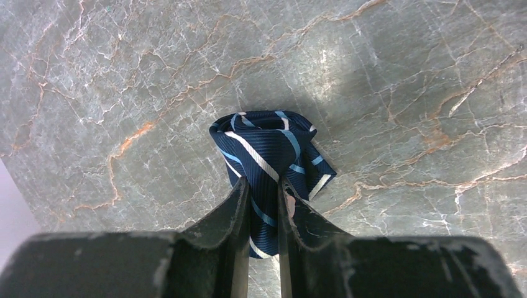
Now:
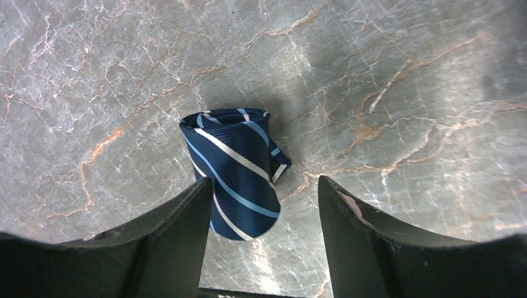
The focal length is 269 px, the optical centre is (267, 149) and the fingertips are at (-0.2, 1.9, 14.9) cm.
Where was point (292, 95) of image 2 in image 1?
[351, 93]
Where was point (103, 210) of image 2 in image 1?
[129, 206]
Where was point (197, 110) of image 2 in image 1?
[236, 106]
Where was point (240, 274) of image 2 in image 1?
[271, 286]
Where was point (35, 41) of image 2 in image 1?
[69, 27]
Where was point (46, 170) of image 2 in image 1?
[75, 161]
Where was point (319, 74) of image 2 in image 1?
[387, 68]
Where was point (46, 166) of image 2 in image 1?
[75, 157]
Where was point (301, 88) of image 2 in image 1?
[362, 84]
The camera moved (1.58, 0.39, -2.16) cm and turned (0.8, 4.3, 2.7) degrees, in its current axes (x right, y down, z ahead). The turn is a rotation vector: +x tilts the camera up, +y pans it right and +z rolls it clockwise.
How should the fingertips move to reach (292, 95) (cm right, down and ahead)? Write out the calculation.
Match in image 1: (351, 93)
Lens distortion: small
Corrected for the turn = (351, 93) rotated by (-0.8, -4.3, -2.7) degrees = (327, 95)
Disparity in x = 327 - 292 = 35 px
Pixels from centre = 327 - 267 = 60 px
Depth = (focal length * move right - pixels from centre * move ahead) / disparity = (269 * 1.58 - 60 * (-2.16)) / 35 = (425.02 - (-129.6)) / 35 = 554.62 / 35 = 15.8 cm
Right of the camera = (x - centre x) * depth / focal length = (292 - 267) * 15.8 / 269 = 1.5 cm
Down from the camera = (y - centre y) * depth / focal length = (95 - 149) * 15.8 / 269 = -3.2 cm
Offset = (right, down, depth) - fingertips = (1.5, -3.2, 15.8) - (-0.2, 1.9, 14.9) = (1.7, -5.1, 0.9) cm
Would closing now pinch that exact spot? no
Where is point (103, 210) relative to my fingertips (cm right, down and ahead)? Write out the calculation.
Match in image 1: (129, 206)
Lens distortion: small
Corrected for the turn = (129, 206) rotated by (-0.8, -4.3, -2.7) degrees = (105, 220)
Disparity in y = 220 - 210 = 10 px
Pixels from centre = 220 - 149 = 71 px
Depth = (focal length * move down - pixels from centre * move ahead) / disparity = (269 * 0.39 - 71 * (-2.16)) / 10 = (104.91 - (-153.36)) / 10 = 258.27 / 10 = 25.8 cm
Right of the camera ≈ -15.9 cm
Down from the camera ≈ 5.9 cm
Offset = (right, down, depth) - fingertips = (-15.9, 5.9, 25.8) - (-0.2, 1.9, 14.9) = (-15.7, 4.0, 10.9) cm
Would closing now pinch that exact spot? no
